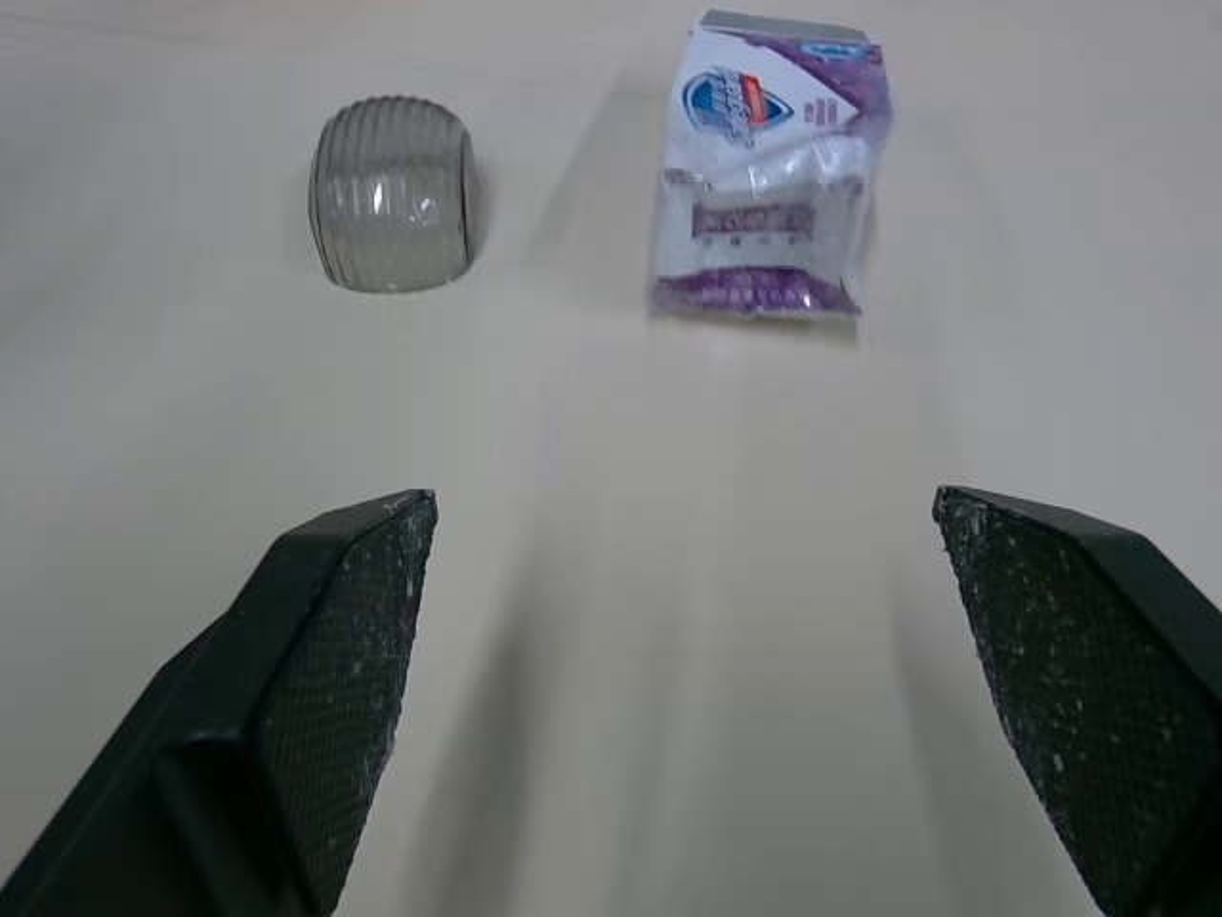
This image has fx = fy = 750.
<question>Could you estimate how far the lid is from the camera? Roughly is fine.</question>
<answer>The distance from the camera to the lid is 8 in.</answer>
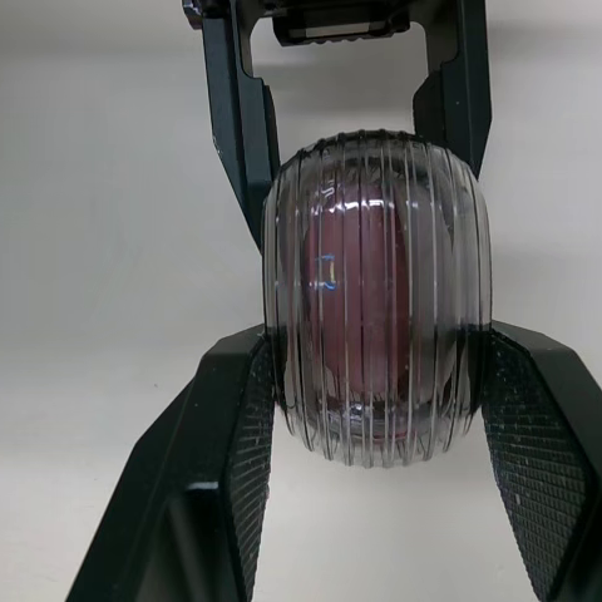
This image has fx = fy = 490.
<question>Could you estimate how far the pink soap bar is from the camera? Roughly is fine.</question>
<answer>The distance from the camera to the pink soap bar is 3 in.</answer>
